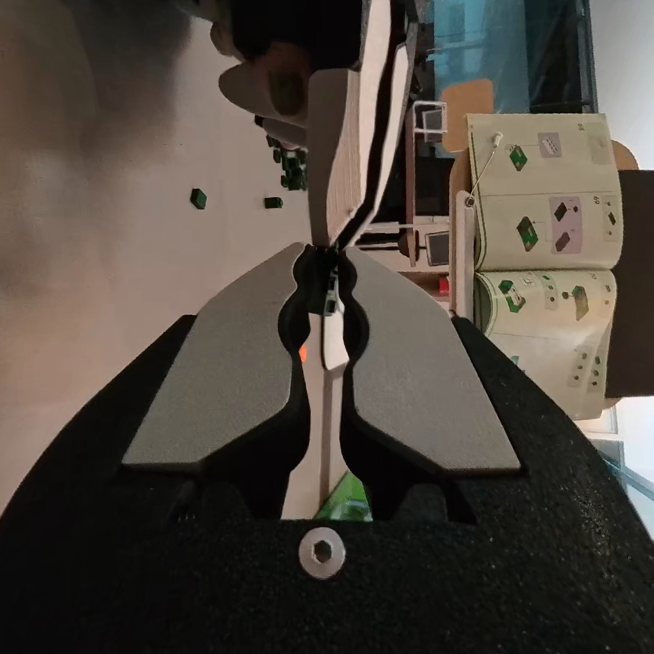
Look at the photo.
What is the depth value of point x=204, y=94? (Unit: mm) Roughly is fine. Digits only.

195

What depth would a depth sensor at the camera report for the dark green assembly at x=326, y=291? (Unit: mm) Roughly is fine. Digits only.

140

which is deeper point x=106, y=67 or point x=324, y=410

point x=324, y=410

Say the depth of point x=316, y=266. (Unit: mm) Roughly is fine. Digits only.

139

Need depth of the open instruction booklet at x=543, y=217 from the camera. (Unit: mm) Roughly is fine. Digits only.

448

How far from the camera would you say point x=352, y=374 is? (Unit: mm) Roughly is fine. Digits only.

81

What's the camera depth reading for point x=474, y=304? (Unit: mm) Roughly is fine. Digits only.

474

